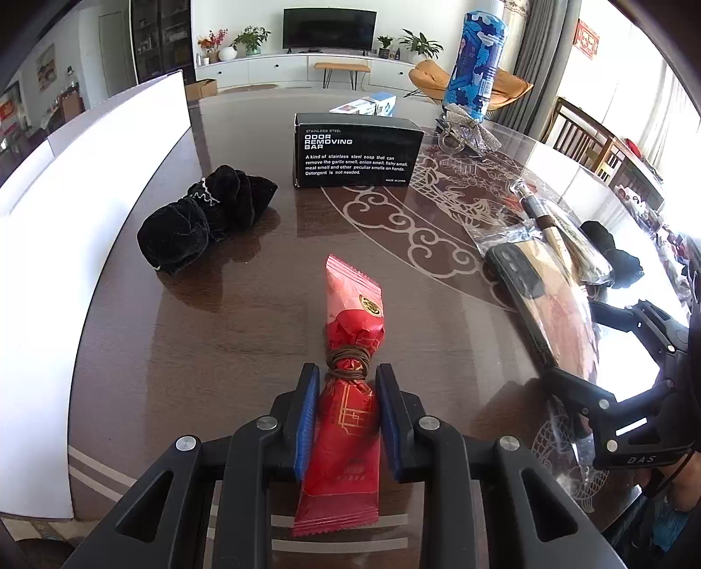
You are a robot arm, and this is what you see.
Of pixel (146, 384) and pixel (443, 82), the one in front from the camera's view is pixel (146, 384).
Measured point to point, pixel (326, 441) and pixel (263, 390) are 50 mm apart.
Of pixel (326, 441) and pixel (300, 282), the lower depth value goes to pixel (326, 441).
Pixel (444, 347) appears at a camera distance of 147 mm.
The z-distance from the camera to pixel (263, 390) is 126 mm.
Seen from the camera, pixel (518, 380) lies at a depth of 138 mm.
